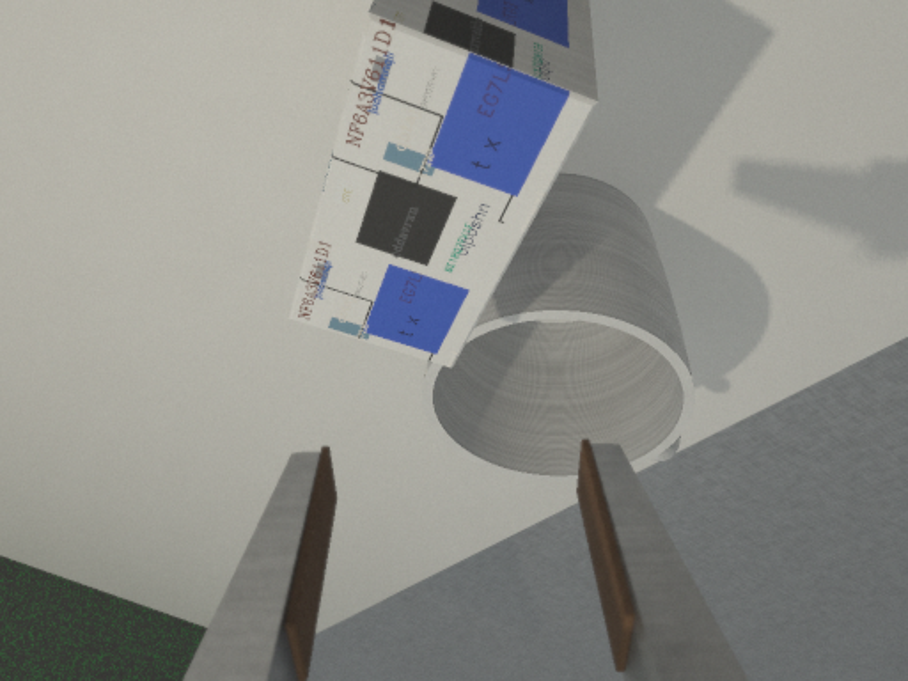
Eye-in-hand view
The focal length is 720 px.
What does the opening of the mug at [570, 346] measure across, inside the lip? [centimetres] 8.5cm
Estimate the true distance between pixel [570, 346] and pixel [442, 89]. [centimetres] 19.7cm
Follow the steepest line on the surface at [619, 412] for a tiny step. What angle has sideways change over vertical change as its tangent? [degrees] 3°
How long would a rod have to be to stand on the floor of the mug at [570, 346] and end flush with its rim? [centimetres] 7.8cm
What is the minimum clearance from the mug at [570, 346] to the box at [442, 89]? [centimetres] 1.5cm
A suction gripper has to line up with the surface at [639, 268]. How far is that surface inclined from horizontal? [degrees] 86°
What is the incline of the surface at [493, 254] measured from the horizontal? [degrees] 0°
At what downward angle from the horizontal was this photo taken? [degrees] 43°
